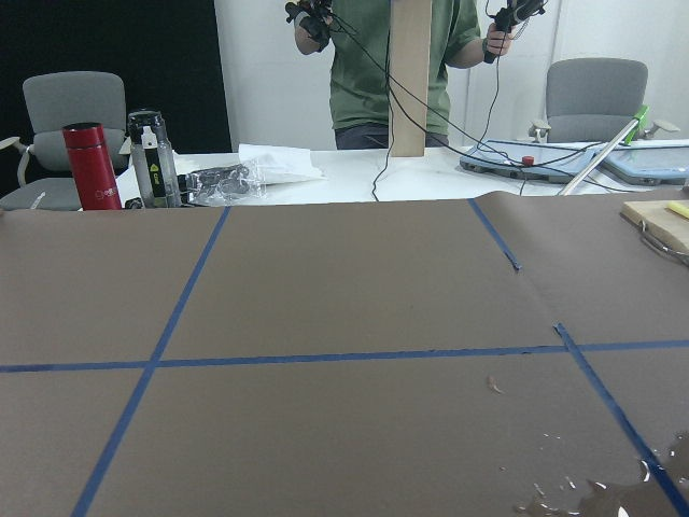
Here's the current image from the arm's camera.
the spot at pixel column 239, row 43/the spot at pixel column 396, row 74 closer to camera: spot at pixel column 396, row 74
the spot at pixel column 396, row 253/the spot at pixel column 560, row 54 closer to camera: spot at pixel column 396, row 253
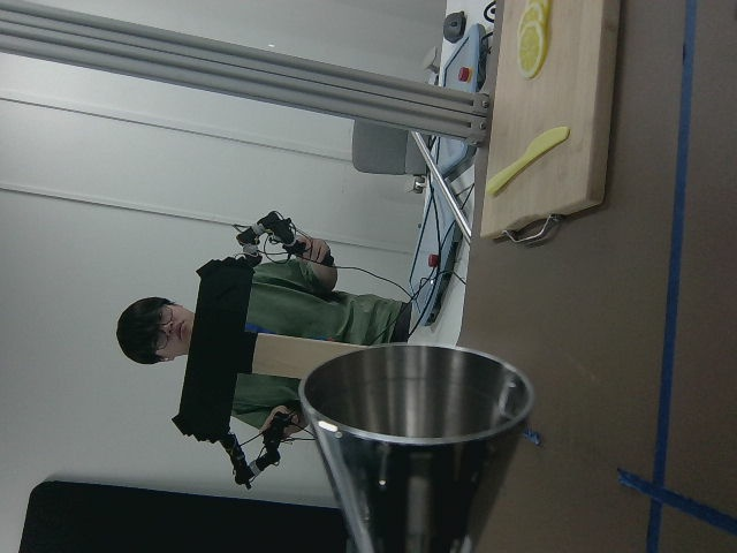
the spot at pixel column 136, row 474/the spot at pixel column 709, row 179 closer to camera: spot at pixel column 709, row 179
